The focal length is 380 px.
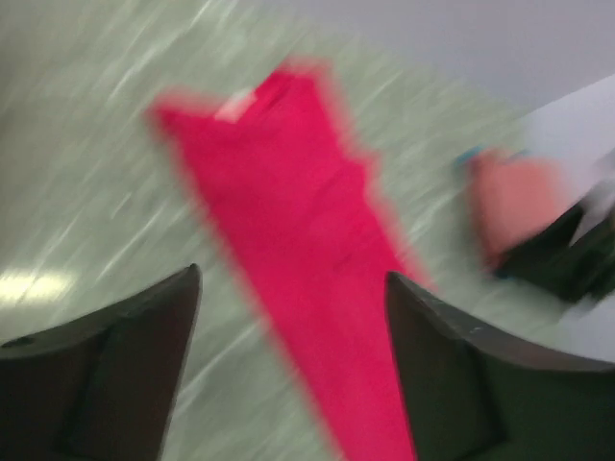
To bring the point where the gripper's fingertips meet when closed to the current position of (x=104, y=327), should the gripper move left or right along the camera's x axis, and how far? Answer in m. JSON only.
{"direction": "left", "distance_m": 0.041}

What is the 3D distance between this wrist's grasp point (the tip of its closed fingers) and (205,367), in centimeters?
25.2

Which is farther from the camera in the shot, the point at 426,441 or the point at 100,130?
the point at 100,130

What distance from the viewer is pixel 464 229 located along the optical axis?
622 mm

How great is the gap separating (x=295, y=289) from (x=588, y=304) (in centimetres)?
29.5

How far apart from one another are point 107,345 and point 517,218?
0.682 m

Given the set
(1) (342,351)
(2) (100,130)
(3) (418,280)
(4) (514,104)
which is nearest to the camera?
(2) (100,130)

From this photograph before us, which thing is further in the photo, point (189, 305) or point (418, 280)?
point (418, 280)

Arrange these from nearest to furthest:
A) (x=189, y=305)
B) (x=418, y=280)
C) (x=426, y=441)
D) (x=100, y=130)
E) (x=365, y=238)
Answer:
(x=426, y=441) → (x=189, y=305) → (x=100, y=130) → (x=365, y=238) → (x=418, y=280)

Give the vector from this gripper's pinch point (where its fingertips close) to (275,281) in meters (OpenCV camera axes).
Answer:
(-0.027, 0.035, 0.255)

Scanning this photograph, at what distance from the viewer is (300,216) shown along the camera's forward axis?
0.432m

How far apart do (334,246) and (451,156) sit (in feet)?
1.073

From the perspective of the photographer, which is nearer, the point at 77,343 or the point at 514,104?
the point at 77,343

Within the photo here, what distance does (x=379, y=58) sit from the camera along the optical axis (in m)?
0.593

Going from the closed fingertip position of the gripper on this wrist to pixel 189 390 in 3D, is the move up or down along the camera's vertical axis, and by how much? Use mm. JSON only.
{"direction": "down", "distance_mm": 128}

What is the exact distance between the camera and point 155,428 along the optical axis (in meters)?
0.108

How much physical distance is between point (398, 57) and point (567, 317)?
1.978ft

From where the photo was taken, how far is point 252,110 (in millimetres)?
439

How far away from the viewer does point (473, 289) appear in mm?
601

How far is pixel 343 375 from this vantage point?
1.407 ft

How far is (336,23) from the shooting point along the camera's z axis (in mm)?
522

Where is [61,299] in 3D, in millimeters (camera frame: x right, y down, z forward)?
(-201, 55, 307)

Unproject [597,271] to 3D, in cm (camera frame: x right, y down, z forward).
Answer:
(27.4, 3.6, 34.9)

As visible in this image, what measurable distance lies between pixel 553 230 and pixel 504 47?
36.5cm

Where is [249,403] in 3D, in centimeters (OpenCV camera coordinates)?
(-5.6, 17.0, 37.2)

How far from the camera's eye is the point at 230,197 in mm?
392
